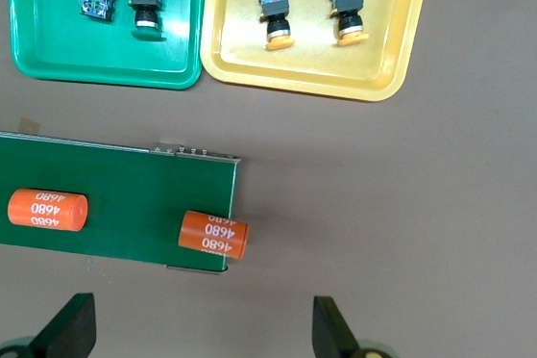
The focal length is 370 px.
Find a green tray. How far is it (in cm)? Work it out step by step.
Location: (60, 43)
Endpoints: (10, 13), (201, 13)
Size in pixels = 201 − 10 = 191 px
True size ≈ 24.9 cm
Distance from the camera = focal length × true size / size in pixels = 370 × 24.9 / 191 = 48.2 cm
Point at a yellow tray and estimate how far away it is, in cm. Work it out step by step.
Location: (367, 71)
Endpoints: (206, 0), (417, 20)
Size in pixels = √((417 − 206)² + (20 − 0)²) = 212 px
True size ≈ 26.5 cm
Distance from the camera = focal length × true size / size in pixels = 370 × 26.5 / 212 = 46.2 cm
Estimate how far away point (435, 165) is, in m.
0.525
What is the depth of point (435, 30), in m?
0.484
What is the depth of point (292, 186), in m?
0.541
